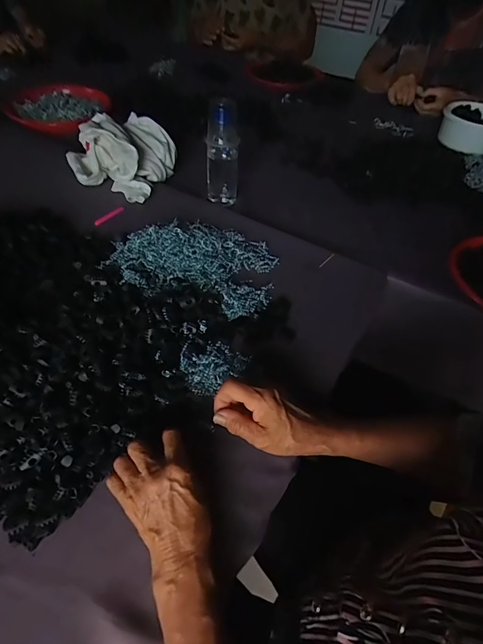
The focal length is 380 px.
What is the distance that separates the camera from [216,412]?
41.3cm

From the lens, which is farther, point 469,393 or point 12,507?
point 469,393

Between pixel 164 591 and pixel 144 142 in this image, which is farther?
pixel 144 142

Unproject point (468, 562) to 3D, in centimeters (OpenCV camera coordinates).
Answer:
(13.5, 14.3, 22.5)

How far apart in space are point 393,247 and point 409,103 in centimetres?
71.1

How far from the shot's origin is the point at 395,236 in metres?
0.72

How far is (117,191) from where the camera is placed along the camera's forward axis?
0.74 meters

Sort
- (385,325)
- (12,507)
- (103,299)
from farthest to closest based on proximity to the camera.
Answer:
(385,325) > (103,299) > (12,507)

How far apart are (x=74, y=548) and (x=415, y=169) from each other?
95.8 cm

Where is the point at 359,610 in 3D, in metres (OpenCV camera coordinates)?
(0.079, 0.194, 0.254)

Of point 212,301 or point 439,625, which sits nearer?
point 439,625

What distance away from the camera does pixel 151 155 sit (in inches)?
29.60

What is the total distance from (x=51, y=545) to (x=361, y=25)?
2.65 metres

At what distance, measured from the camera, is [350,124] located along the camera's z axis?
3.461 feet

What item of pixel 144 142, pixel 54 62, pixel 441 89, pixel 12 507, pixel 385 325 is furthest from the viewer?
pixel 54 62

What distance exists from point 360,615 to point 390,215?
0.71m

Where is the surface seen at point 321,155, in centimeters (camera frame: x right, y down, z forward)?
(18.6, -38.9, 88.5)

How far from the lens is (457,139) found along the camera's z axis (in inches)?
38.19

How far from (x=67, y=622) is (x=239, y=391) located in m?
0.24

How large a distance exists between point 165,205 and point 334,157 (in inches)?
17.18

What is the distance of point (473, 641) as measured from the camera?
188 mm

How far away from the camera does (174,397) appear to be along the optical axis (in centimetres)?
45.3

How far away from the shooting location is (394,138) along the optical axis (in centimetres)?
103.3
